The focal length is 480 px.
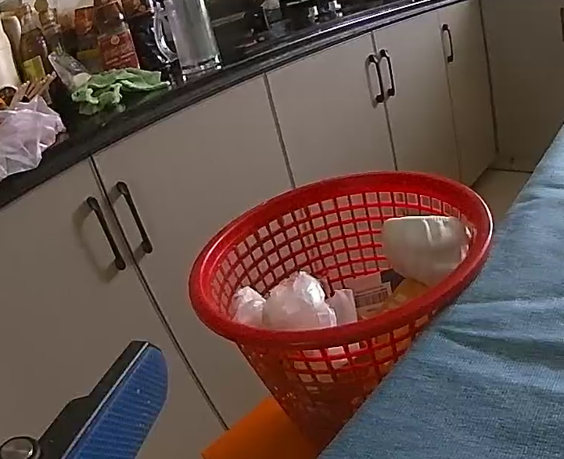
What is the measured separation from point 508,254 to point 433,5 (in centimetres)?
134.2

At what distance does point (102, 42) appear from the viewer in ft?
2.818

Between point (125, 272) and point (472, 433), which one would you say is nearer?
point (472, 433)

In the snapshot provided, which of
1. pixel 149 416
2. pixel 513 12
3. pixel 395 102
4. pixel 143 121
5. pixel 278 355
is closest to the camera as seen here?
pixel 149 416

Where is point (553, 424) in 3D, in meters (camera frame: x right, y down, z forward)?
(0.105, 0.081, 0.159)

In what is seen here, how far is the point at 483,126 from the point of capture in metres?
1.728

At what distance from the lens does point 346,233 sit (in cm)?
42.4

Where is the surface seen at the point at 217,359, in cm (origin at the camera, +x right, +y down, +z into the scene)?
(-13.7, 26.0, 94.8)

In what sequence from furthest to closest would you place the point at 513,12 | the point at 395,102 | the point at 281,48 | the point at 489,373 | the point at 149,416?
the point at 513,12 → the point at 395,102 → the point at 281,48 → the point at 489,373 → the point at 149,416

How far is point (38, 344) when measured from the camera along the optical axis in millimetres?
675

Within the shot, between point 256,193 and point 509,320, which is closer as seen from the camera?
point 509,320

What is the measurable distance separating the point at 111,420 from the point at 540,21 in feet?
6.055

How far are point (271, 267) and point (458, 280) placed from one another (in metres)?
0.197

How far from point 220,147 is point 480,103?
1.228m

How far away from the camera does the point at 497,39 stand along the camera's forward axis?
1605mm

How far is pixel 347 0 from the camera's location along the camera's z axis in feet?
4.524

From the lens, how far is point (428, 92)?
1382 mm

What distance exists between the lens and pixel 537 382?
18.0 centimetres

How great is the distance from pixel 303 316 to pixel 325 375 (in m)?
0.036

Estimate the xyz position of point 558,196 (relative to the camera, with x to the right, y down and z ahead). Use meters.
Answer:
(0.189, -0.021, 0.292)

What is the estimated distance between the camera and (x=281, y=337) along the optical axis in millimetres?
248

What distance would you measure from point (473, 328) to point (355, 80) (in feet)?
3.274

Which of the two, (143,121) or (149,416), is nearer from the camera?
(149,416)
